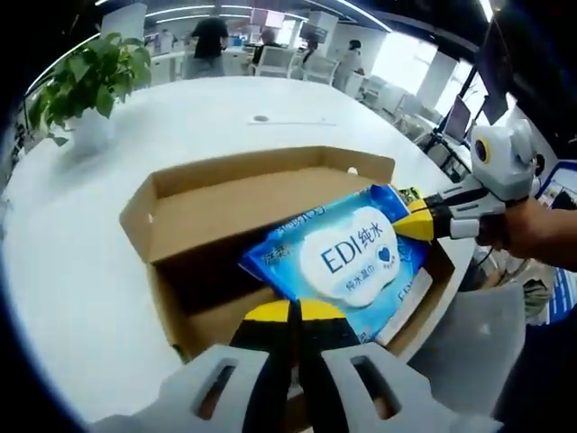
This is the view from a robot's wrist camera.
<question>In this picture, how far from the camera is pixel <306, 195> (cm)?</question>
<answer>21.2</answer>
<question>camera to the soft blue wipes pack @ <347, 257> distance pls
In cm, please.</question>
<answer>13.9</answer>
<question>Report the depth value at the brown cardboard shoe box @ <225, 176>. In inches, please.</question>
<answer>10.5</answer>
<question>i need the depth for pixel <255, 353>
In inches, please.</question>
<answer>2.3</answer>
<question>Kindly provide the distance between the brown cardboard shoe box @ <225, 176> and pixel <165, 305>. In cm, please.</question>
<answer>20.8</answer>
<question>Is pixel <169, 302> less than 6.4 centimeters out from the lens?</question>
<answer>no</answer>
